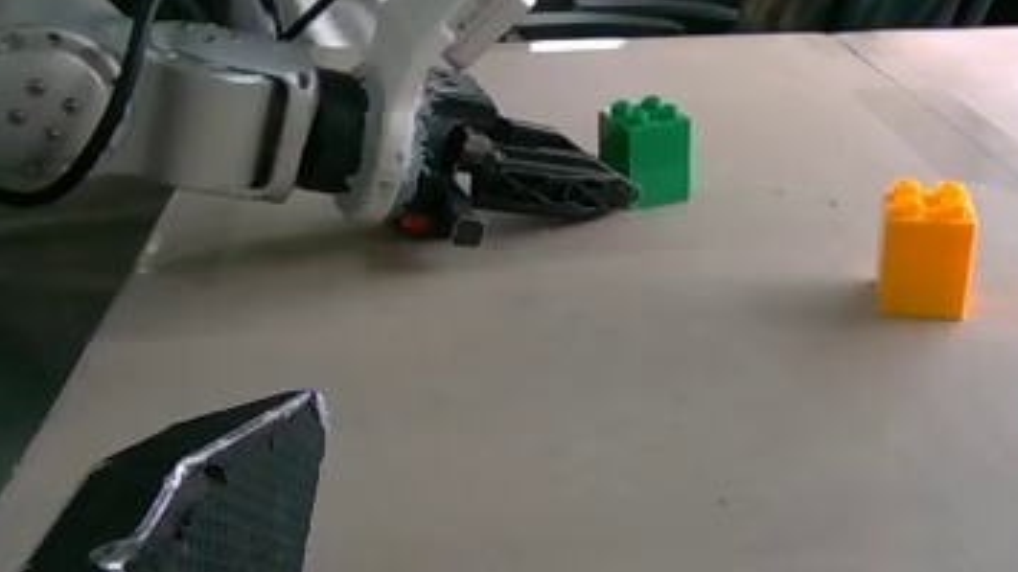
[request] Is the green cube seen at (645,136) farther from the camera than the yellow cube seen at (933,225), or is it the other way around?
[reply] the green cube
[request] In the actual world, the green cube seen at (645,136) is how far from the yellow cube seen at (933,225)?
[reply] ~5.6 in
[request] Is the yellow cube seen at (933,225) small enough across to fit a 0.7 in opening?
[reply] no
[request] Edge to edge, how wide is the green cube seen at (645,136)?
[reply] ~1.6 in
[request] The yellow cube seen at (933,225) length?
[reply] ~1.8 in
